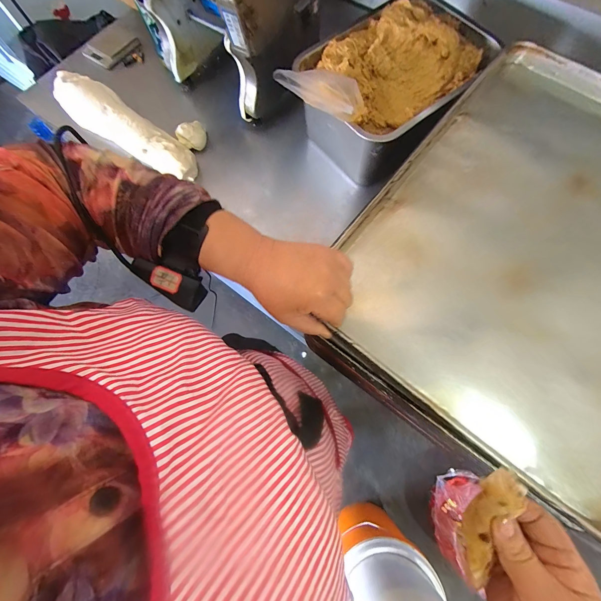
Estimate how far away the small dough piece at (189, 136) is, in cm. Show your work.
Edges: (175, 135), (207, 135)
Actual span ≈ 7.6 cm
Span in pixels = 207 - 175 = 32 px
Focal length ≈ 280 px
Depth = focal length * actual span / span in pixels = 280 * 7.6 / 32 = 66.5 cm
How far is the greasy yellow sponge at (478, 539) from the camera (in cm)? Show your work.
Edges: (515, 475), (465, 573)
Actual span ≈ 8.2 cm
Span in pixels = sqrt((515 - 465)^2 + (573 - 475)^2) = 110 px
Depth = focal length * actual span / span in pixels = 280 * 8.2 / 110 = 20.9 cm
